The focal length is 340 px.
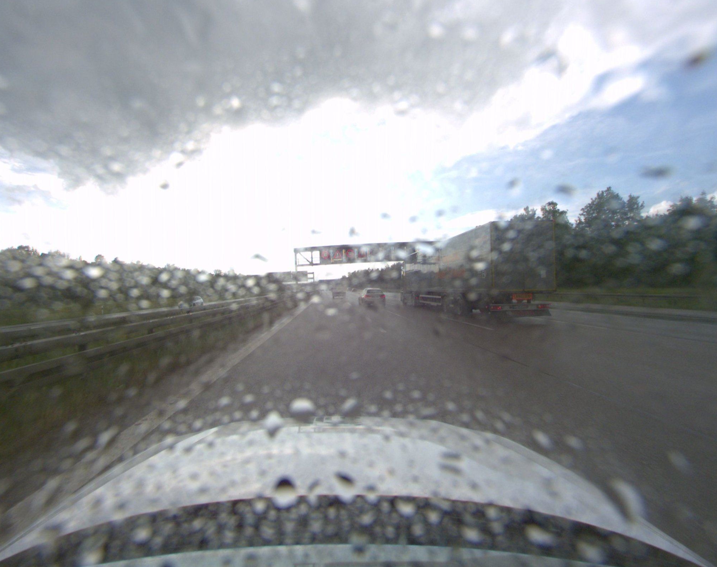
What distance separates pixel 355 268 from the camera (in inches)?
2110

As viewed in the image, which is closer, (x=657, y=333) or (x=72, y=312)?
(x=657, y=333)

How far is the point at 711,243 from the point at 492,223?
40.5 meters

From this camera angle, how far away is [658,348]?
8.41 metres

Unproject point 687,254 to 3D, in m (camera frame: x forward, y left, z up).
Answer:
(34.82, -30.19, 2.64)

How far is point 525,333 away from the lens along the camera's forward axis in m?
11.0

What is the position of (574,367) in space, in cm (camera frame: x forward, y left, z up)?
(652, -382, -147)

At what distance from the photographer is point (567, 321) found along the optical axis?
13203mm

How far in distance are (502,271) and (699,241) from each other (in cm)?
3547

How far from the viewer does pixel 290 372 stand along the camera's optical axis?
619 cm

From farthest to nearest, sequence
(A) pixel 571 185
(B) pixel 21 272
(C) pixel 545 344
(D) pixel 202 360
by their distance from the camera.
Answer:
1. (B) pixel 21 272
2. (A) pixel 571 185
3. (C) pixel 545 344
4. (D) pixel 202 360

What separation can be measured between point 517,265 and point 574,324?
2.89 metres

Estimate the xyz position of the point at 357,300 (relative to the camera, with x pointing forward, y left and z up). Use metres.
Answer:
(25.83, 0.21, -1.27)

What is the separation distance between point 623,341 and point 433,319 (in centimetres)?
709

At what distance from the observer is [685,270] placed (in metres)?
33.3

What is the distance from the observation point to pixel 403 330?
12.0 metres

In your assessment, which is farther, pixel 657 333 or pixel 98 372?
pixel 657 333

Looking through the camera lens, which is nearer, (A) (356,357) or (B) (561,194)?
(A) (356,357)

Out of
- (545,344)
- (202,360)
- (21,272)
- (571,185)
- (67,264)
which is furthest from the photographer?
(67,264)

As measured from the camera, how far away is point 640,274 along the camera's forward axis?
37.9m

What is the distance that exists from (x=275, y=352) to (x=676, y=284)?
40.0 m

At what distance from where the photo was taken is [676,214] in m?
37.4

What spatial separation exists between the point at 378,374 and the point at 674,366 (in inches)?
205
